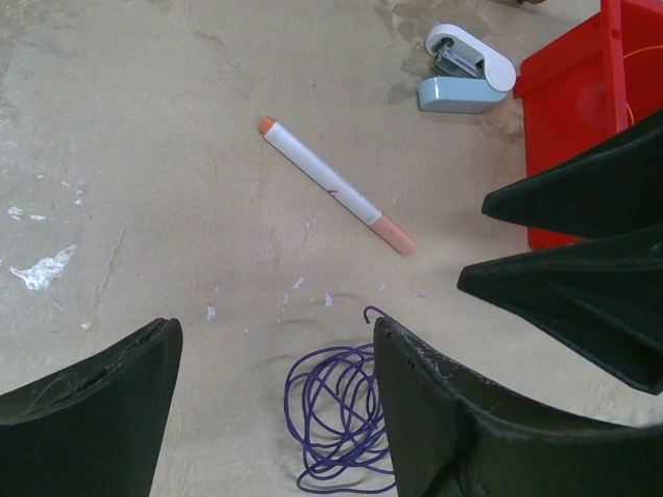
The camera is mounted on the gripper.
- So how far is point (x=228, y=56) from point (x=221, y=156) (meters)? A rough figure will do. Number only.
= 0.06
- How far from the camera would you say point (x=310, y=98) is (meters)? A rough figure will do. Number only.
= 0.28
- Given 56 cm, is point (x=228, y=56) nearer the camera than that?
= Yes
